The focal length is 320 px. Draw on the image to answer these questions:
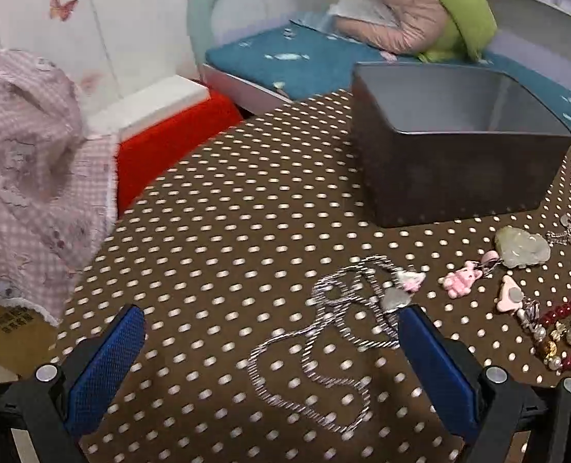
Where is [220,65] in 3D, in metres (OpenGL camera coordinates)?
(-0.265, 0.687, -1.160)

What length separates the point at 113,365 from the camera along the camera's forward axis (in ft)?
0.269

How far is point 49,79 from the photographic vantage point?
672 mm

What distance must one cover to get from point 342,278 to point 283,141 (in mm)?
135

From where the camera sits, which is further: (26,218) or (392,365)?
(26,218)

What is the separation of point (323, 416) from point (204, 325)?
2.99 inches

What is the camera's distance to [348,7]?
3.668 feet

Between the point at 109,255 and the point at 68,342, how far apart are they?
6.7 centimetres

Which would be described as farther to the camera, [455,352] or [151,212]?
[151,212]

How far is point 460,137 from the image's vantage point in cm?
13.8

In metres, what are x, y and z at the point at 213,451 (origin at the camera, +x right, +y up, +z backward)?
(-0.031, -0.099, -0.113)

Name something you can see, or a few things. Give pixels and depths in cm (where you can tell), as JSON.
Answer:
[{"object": "dark grey box", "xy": [456, 145], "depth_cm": 14.1}, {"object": "silver chain necklace", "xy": [309, 351]}, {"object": "brown dotted table", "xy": [220, 222], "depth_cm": 20.2}]

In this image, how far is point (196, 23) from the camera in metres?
1.115

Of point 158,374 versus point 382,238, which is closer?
point 158,374

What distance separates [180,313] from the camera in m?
0.161

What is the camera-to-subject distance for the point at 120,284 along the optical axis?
17.4 centimetres

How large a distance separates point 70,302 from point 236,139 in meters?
0.186

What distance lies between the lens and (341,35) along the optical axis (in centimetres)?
124.5
